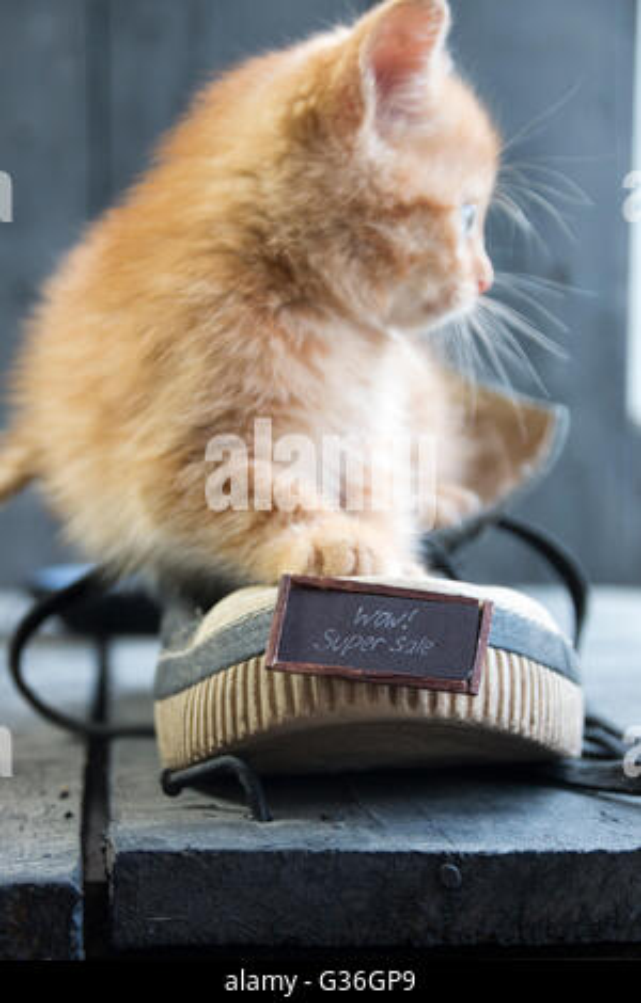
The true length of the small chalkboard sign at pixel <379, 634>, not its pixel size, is 0.050m.
